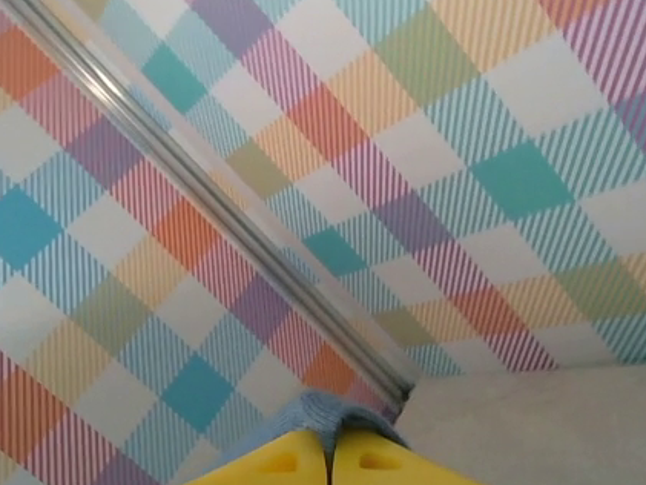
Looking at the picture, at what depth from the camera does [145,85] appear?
0.890 metres

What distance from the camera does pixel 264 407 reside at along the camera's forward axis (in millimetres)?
962

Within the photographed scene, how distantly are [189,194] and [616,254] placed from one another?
627 millimetres

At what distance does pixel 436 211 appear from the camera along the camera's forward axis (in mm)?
769

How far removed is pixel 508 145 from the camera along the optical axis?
64.5cm

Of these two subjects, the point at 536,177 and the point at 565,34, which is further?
the point at 536,177

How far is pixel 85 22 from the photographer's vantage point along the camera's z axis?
858 millimetres

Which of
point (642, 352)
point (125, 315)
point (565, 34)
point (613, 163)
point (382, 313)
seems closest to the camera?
point (565, 34)

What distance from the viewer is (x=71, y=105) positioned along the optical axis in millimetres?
894

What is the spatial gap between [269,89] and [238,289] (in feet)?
1.161

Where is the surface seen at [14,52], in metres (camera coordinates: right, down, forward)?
(-0.448, -0.275, 0.863)

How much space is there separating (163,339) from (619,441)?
615 mm

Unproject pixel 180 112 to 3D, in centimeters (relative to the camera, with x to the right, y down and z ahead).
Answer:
(-21.2, -19.3, 89.2)

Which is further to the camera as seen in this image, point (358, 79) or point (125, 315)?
point (125, 315)

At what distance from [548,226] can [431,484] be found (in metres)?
0.671

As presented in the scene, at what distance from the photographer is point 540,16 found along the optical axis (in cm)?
53.6

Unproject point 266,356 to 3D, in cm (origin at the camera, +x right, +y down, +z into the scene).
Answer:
(-9.3, 18.7, 98.8)

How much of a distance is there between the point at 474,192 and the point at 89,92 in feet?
1.952

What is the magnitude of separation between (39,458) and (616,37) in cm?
79.2

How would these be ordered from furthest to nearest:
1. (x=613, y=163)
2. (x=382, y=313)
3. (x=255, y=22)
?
(x=382, y=313), (x=255, y=22), (x=613, y=163)

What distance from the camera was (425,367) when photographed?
1035 millimetres

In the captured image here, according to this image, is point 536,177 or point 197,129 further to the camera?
point 197,129

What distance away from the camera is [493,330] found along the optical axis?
0.875 m
